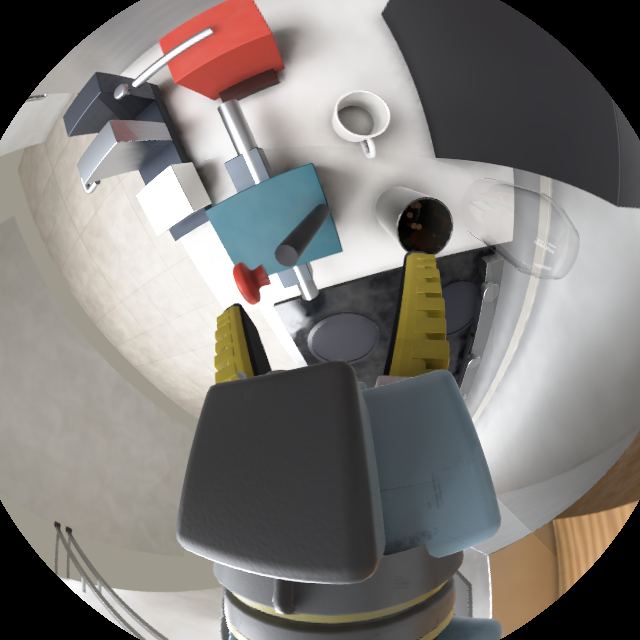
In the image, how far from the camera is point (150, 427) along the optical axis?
8.707 ft

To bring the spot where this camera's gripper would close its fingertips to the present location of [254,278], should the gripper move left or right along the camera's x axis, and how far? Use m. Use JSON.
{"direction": "left", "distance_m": 0.052}

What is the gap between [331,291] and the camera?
527 millimetres

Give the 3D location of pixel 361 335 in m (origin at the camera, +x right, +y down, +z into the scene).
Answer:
(0.118, 0.044, 0.620)

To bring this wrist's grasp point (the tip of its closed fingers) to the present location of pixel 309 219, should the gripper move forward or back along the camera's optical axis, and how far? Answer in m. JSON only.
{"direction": "forward", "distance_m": 0.081}

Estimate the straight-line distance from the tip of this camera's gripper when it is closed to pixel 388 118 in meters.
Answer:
0.32

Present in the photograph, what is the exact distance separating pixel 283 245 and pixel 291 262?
17mm

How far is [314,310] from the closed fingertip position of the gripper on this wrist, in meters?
0.42

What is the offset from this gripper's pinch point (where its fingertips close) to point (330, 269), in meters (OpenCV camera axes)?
(0.022, -0.100, 0.361)

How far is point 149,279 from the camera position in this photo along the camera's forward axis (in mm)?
1456

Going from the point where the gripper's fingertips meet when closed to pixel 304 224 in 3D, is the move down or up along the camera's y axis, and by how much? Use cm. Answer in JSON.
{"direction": "up", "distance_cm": 8.1}

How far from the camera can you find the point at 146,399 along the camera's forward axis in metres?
2.79

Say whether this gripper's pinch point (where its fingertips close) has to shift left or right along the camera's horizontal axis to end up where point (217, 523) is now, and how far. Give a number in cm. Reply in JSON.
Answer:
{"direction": "left", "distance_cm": 1.7}

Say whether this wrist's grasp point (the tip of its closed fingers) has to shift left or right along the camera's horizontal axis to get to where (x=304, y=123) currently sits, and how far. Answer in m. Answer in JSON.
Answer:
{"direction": "left", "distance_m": 0.031}

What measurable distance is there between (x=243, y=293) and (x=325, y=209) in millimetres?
176

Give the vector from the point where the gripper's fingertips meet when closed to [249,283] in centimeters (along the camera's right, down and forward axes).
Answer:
(-5.4, -1.0, 1.2)

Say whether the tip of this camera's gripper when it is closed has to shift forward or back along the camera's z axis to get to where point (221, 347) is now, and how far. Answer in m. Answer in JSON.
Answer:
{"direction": "back", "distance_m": 0.035}

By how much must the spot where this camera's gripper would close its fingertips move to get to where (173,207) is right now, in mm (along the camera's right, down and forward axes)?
(-256, -178, 148)

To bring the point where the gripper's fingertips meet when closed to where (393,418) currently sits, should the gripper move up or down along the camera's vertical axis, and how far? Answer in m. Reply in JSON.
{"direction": "down", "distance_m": 0.039}

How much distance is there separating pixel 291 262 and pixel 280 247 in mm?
17
